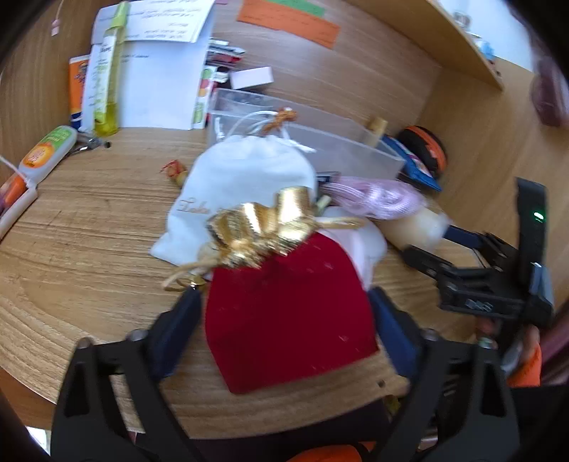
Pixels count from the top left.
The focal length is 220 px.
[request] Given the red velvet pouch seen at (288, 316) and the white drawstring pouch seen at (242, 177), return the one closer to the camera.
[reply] red velvet pouch
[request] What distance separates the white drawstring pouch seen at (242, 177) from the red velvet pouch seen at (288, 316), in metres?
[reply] 0.083
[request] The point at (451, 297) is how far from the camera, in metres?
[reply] 0.118
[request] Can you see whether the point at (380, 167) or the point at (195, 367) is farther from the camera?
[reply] point at (380, 167)
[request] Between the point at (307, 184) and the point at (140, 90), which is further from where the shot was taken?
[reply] point at (140, 90)
